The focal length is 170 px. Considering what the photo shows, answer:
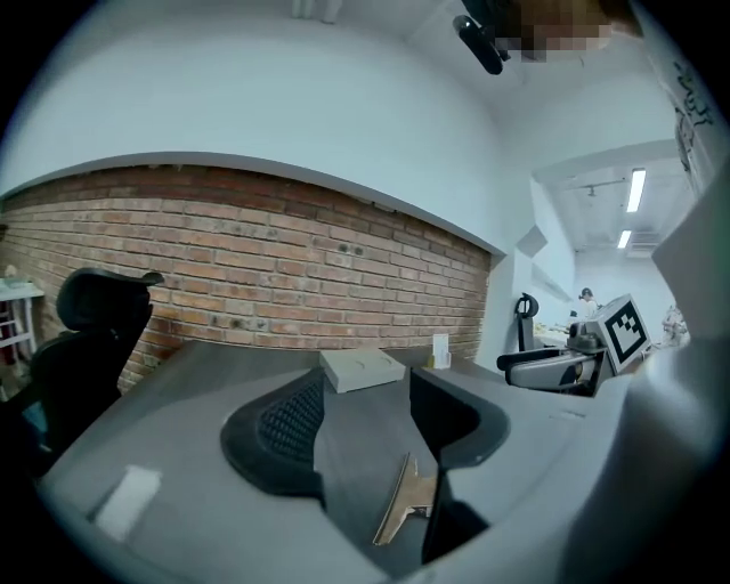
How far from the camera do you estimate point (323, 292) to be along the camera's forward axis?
682 mm

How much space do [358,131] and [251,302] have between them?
792 millimetres

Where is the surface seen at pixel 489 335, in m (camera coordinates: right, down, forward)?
(0.907, 0.351, 1.088)

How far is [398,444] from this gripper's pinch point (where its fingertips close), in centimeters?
30.6

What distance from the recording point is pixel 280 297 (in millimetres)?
617

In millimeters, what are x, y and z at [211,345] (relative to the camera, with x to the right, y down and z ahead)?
(-575, 212, 498)

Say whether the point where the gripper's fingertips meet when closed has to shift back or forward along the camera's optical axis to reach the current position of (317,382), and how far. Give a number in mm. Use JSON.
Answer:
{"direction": "back", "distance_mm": 29}

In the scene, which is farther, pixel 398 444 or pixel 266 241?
pixel 266 241

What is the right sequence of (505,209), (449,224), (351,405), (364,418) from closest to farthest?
(364,418), (351,405), (449,224), (505,209)

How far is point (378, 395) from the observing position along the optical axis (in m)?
0.436

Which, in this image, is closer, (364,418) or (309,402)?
(309,402)

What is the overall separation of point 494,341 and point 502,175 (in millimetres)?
1281

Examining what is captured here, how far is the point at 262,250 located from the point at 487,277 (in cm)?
140.5

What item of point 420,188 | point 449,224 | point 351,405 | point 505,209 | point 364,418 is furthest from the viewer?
point 505,209

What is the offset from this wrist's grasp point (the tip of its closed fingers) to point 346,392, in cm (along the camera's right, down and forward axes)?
(-6.3, 23.4, 31.9)

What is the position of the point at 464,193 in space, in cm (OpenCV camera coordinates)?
(53.9, -52.1, 80.2)

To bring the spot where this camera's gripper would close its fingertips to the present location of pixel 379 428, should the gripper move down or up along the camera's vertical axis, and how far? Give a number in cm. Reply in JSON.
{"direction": "down", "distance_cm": 24.9}

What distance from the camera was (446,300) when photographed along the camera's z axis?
0.960 meters

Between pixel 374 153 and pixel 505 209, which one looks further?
pixel 505 209

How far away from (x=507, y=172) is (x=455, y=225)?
893mm

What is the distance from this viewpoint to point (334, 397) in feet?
1.317

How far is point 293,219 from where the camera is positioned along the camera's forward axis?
2.019ft

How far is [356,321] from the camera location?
74.6 cm

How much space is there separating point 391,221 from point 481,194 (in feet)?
2.146

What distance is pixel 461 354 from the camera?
1.069 metres

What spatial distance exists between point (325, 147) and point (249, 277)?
55.0cm

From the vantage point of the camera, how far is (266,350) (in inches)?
22.74
